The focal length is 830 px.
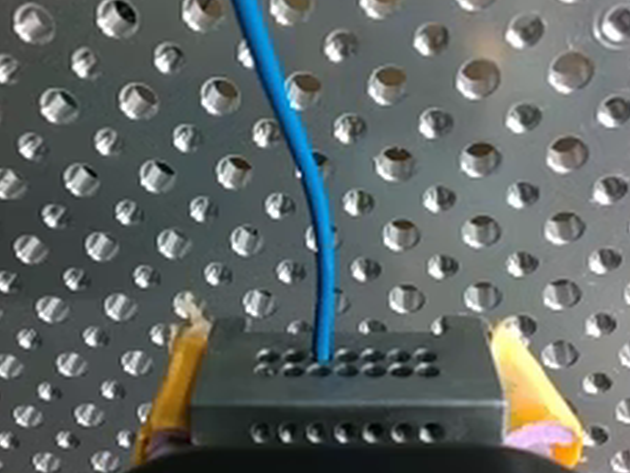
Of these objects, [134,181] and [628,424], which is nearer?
[134,181]

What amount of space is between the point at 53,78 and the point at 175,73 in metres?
0.030

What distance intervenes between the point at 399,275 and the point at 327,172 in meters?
0.035

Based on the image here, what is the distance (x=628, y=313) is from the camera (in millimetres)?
215

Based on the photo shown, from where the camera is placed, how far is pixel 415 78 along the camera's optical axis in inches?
7.45

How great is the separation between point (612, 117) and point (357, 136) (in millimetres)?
59

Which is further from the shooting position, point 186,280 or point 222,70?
point 186,280

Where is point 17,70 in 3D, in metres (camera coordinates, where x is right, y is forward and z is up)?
(-0.071, 0.201, 0.040)

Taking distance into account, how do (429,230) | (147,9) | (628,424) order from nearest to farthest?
(147,9) < (429,230) < (628,424)

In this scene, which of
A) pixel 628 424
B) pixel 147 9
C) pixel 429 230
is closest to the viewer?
pixel 147 9

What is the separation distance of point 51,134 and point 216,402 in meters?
0.126

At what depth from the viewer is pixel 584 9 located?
17.7 cm

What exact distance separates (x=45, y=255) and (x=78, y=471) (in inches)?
3.30

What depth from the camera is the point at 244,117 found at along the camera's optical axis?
7.86 inches

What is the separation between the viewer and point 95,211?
21.9 cm

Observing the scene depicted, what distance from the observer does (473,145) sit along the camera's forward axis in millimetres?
204

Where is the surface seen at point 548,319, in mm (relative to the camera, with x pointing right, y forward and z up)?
(62, 219, -22)

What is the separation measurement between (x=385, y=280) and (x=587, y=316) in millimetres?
54

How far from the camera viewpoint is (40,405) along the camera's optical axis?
25.9 cm

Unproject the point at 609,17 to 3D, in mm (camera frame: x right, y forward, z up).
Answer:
(63, 179, 47)

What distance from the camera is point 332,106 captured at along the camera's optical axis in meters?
0.195

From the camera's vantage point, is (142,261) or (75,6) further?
(142,261)

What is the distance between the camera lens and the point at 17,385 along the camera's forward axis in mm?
255
